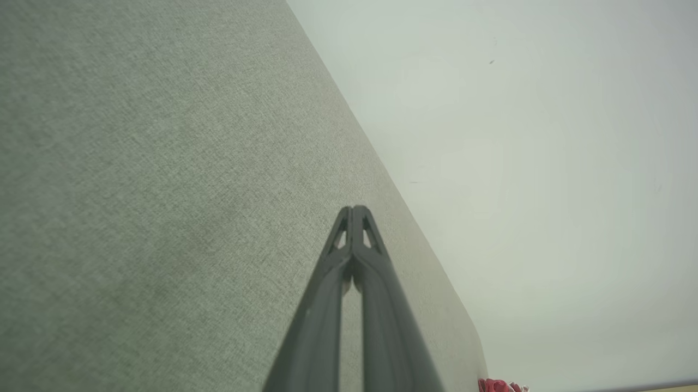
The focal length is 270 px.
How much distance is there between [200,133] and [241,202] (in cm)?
5.3

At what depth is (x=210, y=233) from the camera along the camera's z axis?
15.8cm

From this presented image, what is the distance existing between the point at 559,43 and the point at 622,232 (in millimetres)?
536

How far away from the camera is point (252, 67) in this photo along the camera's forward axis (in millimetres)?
256

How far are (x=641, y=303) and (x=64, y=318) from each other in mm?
1236

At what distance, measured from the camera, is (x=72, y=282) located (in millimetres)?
104

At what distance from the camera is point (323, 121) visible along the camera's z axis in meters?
0.36

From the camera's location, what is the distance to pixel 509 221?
0.70 metres

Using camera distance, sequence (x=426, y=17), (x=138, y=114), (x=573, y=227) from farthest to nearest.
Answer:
(x=573, y=227) → (x=426, y=17) → (x=138, y=114)

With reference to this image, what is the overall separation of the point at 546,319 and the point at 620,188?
507mm

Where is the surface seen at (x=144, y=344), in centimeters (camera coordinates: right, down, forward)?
(-9.6, 6.4, 11.8)

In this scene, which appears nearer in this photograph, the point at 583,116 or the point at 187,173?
the point at 187,173

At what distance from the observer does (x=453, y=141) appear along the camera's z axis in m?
0.60

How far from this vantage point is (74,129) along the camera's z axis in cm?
11.9

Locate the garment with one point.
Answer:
(499, 385)

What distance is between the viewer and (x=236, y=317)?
6.12 inches

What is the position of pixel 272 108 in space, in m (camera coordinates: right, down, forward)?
(-0.076, -0.099, 0.260)

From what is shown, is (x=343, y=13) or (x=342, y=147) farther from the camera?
(x=343, y=13)
